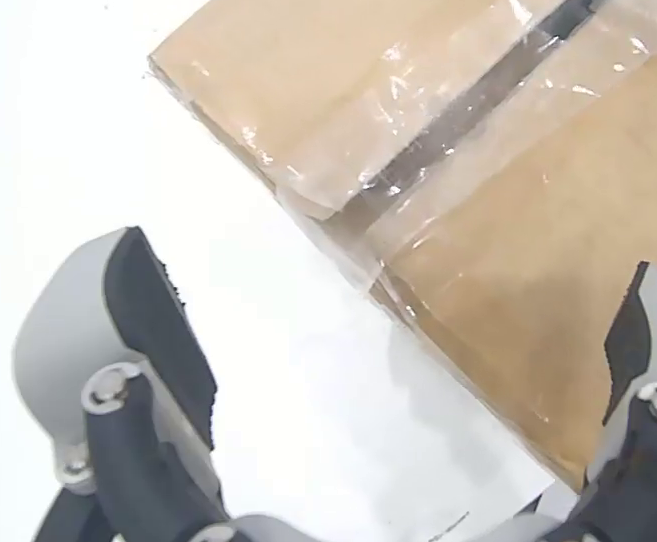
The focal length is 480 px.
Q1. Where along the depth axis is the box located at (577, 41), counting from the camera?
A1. I'd estimate 16.9 cm.

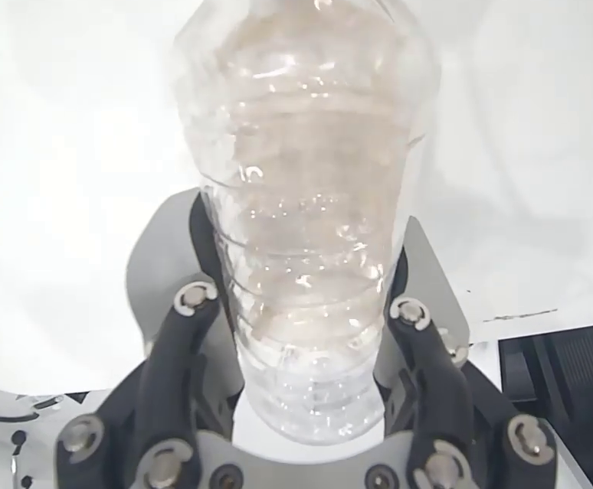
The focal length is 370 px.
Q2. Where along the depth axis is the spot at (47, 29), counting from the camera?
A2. I'd estimate 11.6 cm.

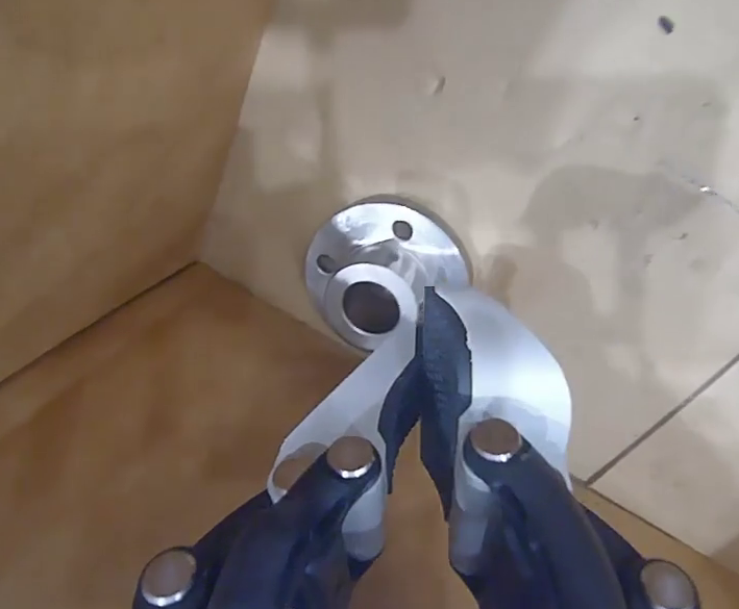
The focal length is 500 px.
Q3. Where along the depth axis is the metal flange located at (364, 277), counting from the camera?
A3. I'd estimate 16.2 cm.

